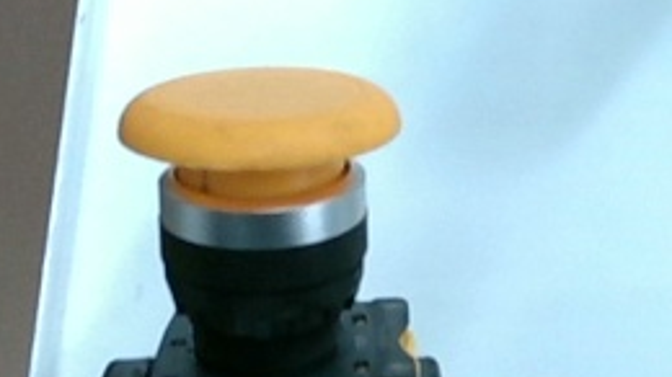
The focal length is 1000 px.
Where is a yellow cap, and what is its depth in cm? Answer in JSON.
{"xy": [246, 132], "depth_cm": 13.5}
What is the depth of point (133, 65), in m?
0.23
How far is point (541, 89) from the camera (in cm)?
23.7
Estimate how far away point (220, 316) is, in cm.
13.8
